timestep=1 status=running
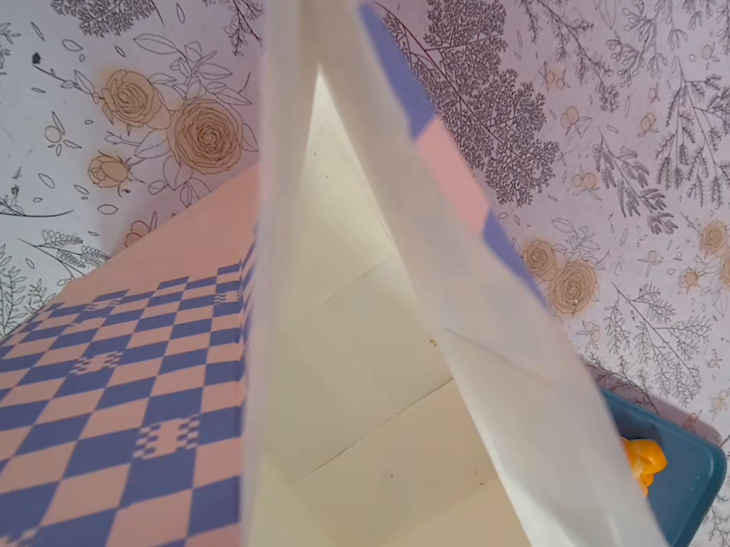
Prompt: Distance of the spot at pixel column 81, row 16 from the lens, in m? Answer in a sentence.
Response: Looking through the camera, the spot at pixel column 81, row 16 is about 0.280 metres away.

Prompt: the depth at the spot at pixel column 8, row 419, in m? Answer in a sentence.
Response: The camera sees the spot at pixel column 8, row 419 at a depth of 0.130 metres.

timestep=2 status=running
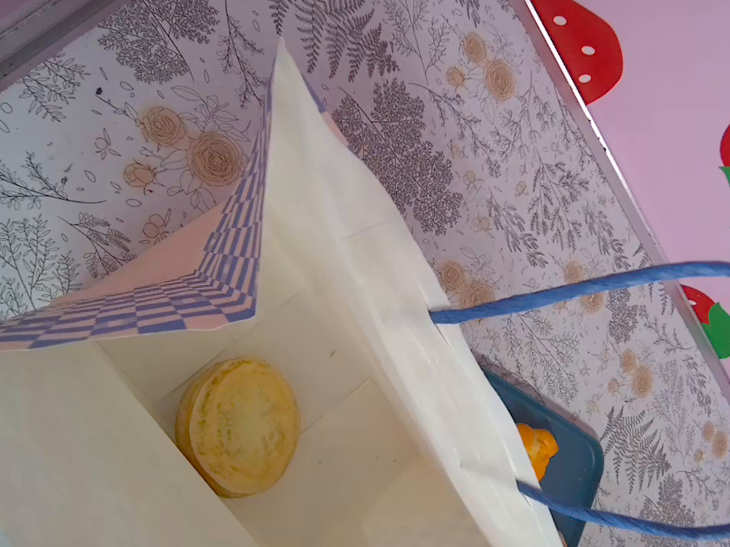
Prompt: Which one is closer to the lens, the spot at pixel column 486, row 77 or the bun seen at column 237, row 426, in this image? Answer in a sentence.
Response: Out of the spot at pixel column 486, row 77 and the bun seen at column 237, row 426, closest to the camera is the bun seen at column 237, row 426.

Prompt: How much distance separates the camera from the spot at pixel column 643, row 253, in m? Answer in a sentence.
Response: The spot at pixel column 643, row 253 has a depth from the camera of 0.584 metres.

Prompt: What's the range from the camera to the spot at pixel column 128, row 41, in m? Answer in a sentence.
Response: The camera is separated from the spot at pixel column 128, row 41 by 0.391 metres.

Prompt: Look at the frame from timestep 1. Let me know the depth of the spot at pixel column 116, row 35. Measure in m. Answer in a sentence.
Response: The range from the camera to the spot at pixel column 116, row 35 is 0.284 metres.

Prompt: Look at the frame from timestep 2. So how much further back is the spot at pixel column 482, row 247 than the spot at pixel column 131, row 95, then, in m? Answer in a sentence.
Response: Compared with the spot at pixel column 131, row 95, the spot at pixel column 482, row 247 is farther from the lens by 0.106 metres.

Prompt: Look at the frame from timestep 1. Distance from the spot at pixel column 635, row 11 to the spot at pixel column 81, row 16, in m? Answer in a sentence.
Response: The estimated distance from the spot at pixel column 635, row 11 to the spot at pixel column 81, row 16 is 0.341 metres.

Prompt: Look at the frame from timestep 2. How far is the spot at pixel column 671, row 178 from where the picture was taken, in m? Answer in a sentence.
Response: The depth at the spot at pixel column 671, row 178 is 0.542 metres.

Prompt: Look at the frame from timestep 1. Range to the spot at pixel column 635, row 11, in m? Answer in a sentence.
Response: The spot at pixel column 635, row 11 appears at a camera distance of 0.331 metres.

